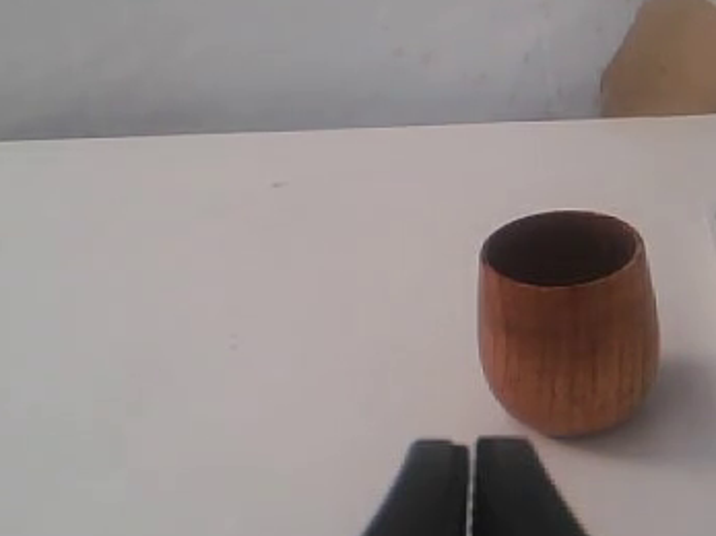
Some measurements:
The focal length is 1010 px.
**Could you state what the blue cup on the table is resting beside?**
The cup on the table is not blue; it is brown.

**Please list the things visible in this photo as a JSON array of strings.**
["wooden cup", "white table surface", "pale wall", "dark gripper fingers", "tan object at the upper right edge"]

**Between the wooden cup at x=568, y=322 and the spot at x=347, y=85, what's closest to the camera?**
The wooden cup at x=568, y=322.

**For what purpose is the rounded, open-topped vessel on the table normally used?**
It is normally used for holding a beverage to drink.

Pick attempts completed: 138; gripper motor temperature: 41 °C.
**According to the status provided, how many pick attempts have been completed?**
A total of 138 pick attempts have been completed.

